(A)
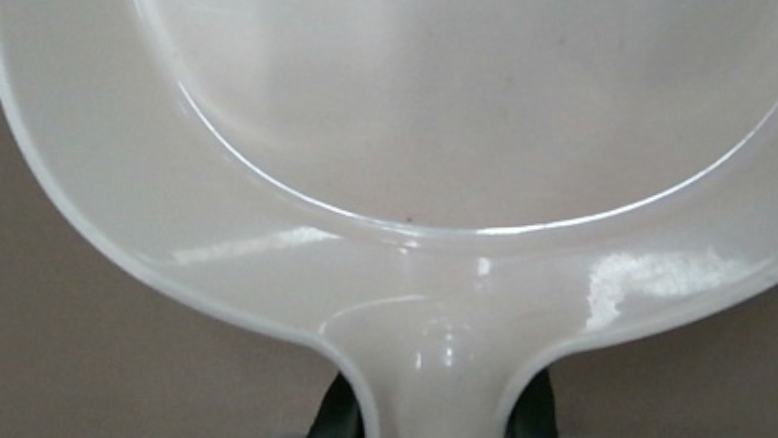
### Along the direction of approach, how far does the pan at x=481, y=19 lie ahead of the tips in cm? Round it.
4 cm

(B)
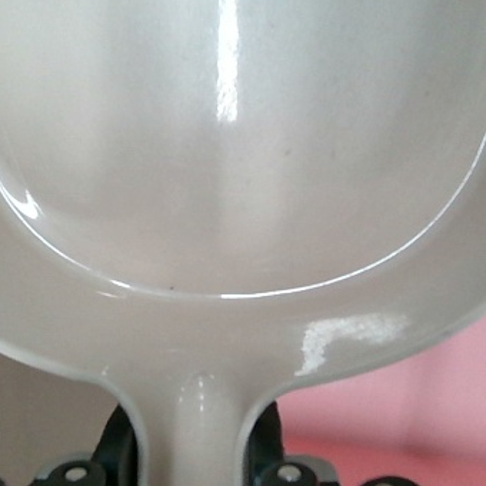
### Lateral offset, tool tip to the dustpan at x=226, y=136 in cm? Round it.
Right: 1 cm

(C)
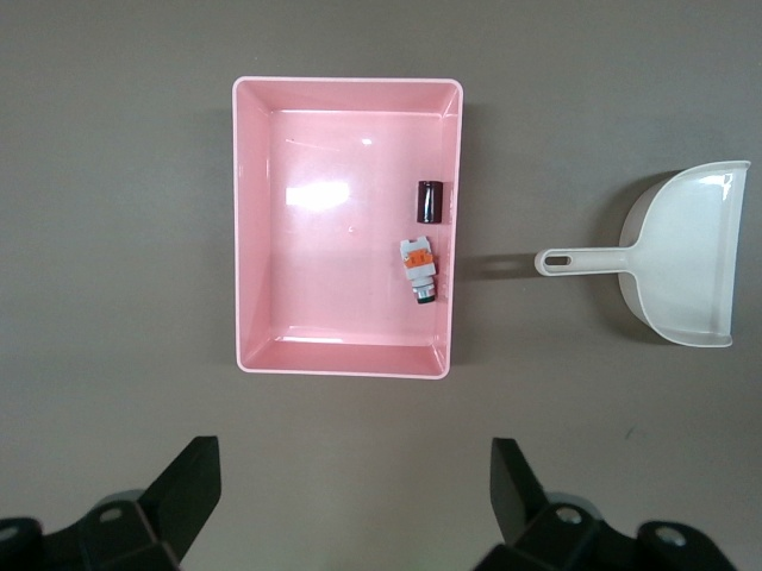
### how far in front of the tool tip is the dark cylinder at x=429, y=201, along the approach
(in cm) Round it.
42 cm

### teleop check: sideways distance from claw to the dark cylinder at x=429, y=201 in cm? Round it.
Right: 6 cm

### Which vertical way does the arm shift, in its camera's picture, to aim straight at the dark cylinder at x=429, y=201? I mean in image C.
Up

